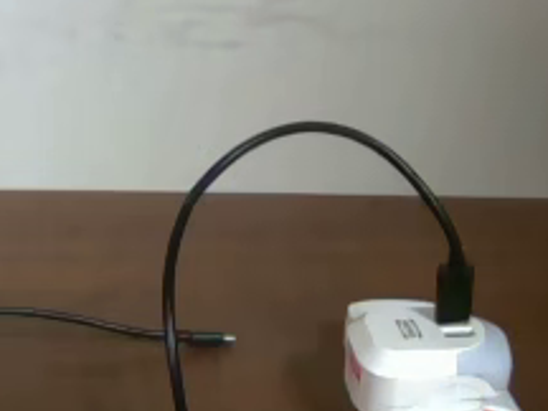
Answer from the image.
Between point (432, 402) and point (483, 74), the more distant from the lens is point (483, 74).
Between point (353, 211) and point (186, 285), the greater distance from the camera belongs to point (353, 211).
Point (282, 194) appears at a camera distance of 64.9 cm.
